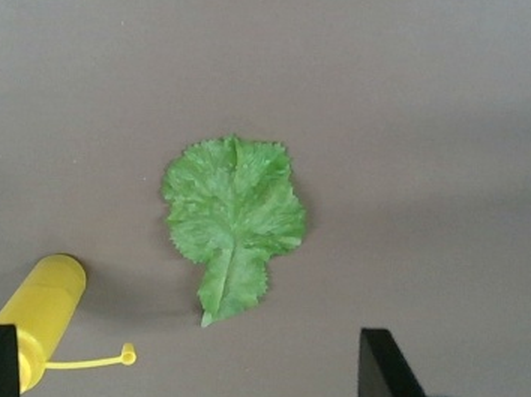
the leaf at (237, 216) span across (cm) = 11
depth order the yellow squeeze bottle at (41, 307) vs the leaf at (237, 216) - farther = leaf
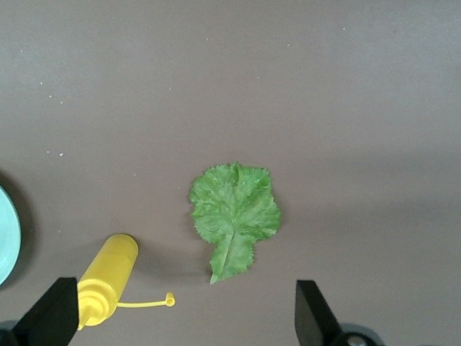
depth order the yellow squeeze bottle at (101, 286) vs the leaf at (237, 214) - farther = leaf
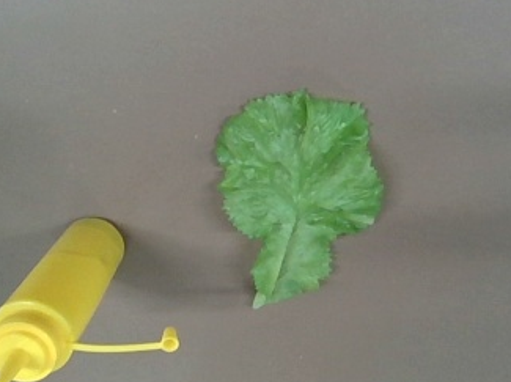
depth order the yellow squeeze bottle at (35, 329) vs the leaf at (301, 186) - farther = leaf
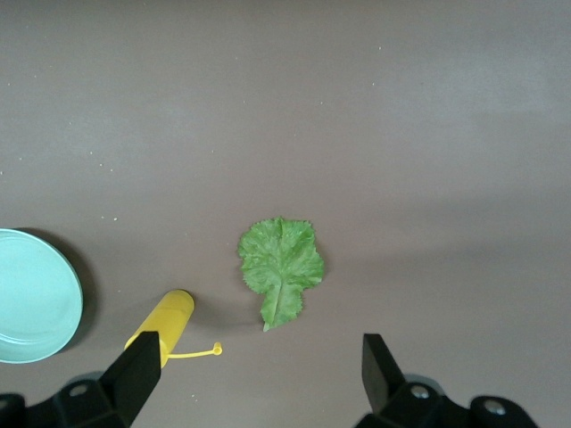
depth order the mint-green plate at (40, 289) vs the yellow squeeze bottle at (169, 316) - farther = mint-green plate
